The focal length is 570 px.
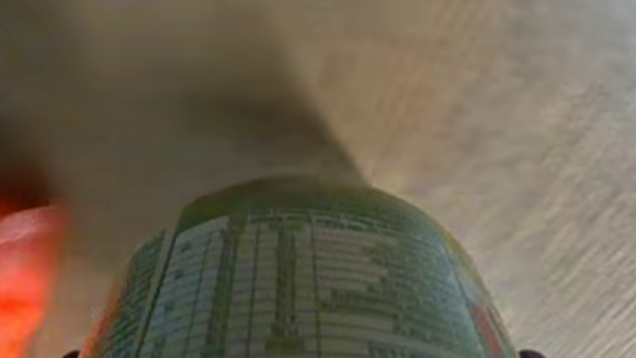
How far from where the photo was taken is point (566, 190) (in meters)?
0.118

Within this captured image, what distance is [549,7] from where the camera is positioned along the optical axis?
0.325ft

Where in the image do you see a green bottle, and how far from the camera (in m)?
[301, 304], 0.066 m

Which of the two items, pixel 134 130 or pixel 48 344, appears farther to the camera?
pixel 48 344

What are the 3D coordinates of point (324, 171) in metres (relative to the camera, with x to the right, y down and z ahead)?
(0.001, -0.002, 0.126)

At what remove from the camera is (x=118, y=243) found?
149 millimetres

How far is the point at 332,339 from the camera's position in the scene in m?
0.061

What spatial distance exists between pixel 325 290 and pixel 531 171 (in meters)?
0.067

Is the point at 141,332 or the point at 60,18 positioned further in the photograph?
the point at 60,18

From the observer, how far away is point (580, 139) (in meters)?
0.111

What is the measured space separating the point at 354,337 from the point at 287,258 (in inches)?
0.58

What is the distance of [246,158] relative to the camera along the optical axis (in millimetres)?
128

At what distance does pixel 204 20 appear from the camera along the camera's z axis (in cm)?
11.2

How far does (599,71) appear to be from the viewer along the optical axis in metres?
0.103

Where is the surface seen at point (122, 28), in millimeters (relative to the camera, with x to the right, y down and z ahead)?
(-40, -31, 116)

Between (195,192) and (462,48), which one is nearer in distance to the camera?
(462,48)

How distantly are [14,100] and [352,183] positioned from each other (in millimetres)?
80
